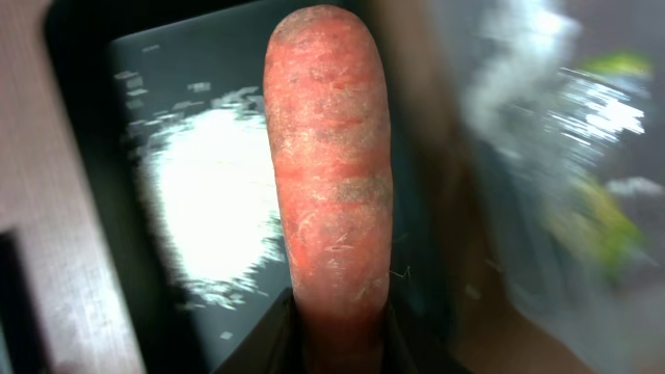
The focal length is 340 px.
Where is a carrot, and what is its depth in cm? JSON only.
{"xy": [324, 81], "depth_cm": 6.9}
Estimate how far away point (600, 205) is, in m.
0.247
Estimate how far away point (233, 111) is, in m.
0.237
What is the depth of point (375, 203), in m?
0.075
